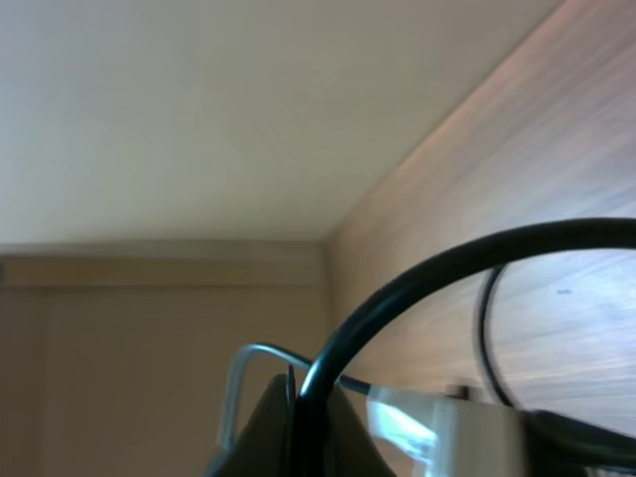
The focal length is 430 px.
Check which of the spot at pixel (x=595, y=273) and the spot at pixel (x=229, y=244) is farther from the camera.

spot at pixel (x=229, y=244)

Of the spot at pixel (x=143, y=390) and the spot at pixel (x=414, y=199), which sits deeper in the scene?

spot at pixel (x=143, y=390)

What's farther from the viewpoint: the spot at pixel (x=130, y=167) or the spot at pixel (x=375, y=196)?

spot at pixel (x=375, y=196)

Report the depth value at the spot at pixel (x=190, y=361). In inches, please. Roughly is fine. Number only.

36

